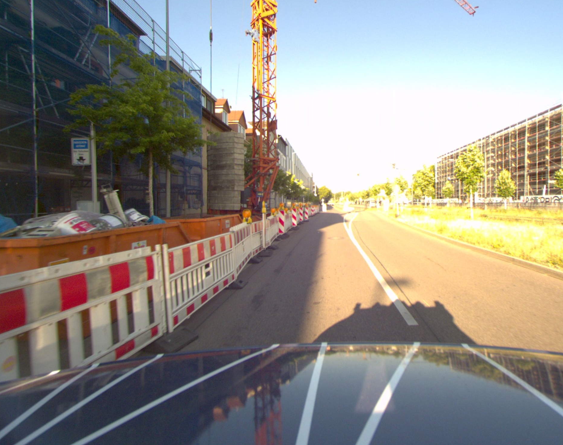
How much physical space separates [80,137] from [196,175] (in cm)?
778

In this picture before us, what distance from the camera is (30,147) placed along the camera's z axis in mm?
8676

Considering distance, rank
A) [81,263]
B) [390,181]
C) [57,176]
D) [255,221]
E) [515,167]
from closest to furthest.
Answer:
1. [81,263]
2. [57,176]
3. [255,221]
4. [390,181]
5. [515,167]

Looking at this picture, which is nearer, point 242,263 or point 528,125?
point 242,263

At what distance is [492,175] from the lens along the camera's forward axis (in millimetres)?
67920

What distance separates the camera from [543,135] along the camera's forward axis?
49.4 meters

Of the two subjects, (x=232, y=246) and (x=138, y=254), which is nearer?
(x=138, y=254)

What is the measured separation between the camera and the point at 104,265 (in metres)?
3.98

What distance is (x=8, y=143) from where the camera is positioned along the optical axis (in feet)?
27.7

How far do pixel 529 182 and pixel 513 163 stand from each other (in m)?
7.49

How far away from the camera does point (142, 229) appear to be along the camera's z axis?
5040 mm

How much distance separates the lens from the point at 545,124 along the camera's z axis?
167 ft

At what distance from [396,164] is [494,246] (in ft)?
124

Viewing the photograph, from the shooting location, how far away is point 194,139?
1022 cm

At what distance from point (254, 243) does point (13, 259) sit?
532 cm

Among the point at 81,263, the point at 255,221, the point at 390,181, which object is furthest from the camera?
the point at 390,181

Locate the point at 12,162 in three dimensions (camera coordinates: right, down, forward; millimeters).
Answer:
(-7007, -1637, 8482)

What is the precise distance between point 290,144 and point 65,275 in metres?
71.0

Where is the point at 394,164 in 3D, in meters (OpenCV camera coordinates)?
(18.74, -9.53, 41.96)

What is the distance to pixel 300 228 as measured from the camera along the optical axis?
18447mm

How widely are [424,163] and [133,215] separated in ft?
88.2

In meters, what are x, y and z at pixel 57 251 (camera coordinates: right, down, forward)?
(-2.47, 0.30, 3.58)

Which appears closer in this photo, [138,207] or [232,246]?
[232,246]
